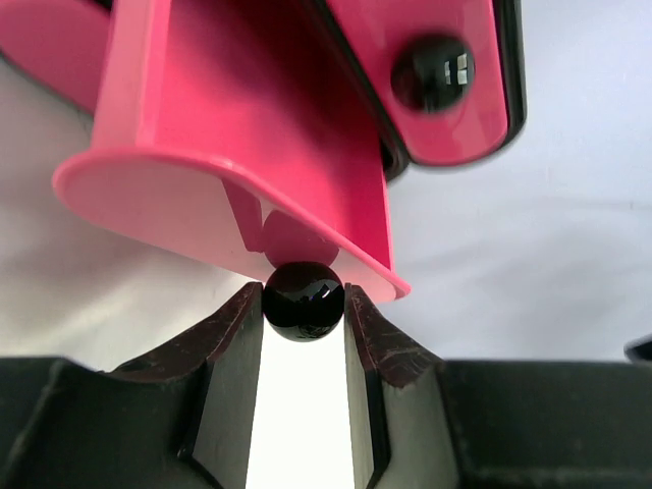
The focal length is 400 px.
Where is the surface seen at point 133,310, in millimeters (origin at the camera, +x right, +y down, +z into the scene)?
(-88, 29, 189)

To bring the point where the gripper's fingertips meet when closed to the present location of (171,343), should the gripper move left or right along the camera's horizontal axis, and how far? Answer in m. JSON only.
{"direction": "left", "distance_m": 0.027}

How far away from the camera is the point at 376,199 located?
235mm

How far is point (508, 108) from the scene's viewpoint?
0.192 meters

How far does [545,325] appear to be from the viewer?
1.654 feet

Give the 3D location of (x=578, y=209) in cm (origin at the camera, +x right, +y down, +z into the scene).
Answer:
(28.8, -4.3, 43.9)

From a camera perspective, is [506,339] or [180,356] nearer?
[180,356]

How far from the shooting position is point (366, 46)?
0.503 feet

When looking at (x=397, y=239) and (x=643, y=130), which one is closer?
(x=643, y=130)

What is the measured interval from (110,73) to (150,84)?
0.041ft

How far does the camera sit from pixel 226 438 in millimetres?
92

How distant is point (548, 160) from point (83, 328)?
1.491 feet

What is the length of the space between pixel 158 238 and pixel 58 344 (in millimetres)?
79

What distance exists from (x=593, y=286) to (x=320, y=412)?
363 mm

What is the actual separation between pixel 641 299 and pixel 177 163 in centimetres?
55.2

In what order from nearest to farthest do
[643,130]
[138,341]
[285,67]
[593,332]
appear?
[138,341], [285,67], [643,130], [593,332]

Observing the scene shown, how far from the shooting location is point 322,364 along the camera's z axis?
346 mm

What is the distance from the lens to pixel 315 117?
23.2 cm

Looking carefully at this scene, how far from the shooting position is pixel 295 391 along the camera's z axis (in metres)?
0.301

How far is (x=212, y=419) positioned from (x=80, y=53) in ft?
0.482

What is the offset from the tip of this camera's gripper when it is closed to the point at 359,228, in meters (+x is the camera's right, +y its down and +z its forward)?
(0.029, -0.028, 0.085)

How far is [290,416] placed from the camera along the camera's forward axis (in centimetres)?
29.0

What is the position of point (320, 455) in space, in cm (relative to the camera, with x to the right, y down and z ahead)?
(0.2, 16.4, 31.5)

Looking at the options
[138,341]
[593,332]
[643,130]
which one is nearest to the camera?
[138,341]

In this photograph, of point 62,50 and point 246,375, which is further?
point 62,50

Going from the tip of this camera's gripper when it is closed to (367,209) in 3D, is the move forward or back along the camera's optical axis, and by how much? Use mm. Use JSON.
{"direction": "forward", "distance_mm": 86}

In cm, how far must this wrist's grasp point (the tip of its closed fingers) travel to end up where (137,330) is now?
9.2
